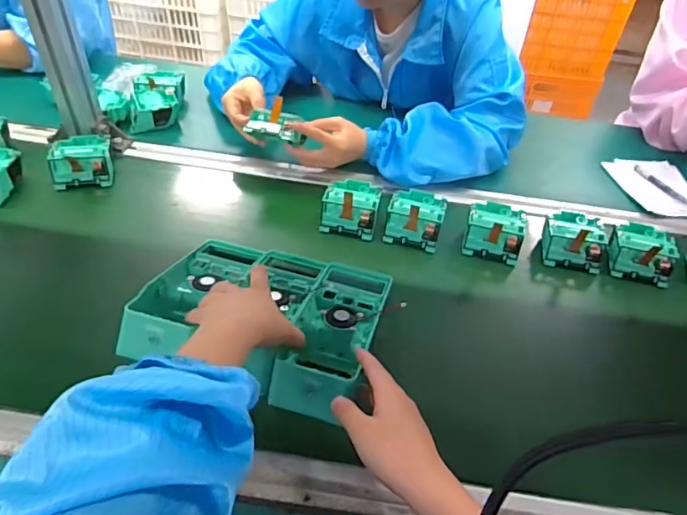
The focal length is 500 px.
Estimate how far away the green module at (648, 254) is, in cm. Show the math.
Opposite edges: (608, 245), (677, 260)
Actual size: about 9.4 cm
Size in the image = sqrt((677 - 608)^2 + (260 - 245)^2) = 71 px
Depth = focal length * actual size / size in the image = 500 * 9.4 / 71 = 66.2 cm
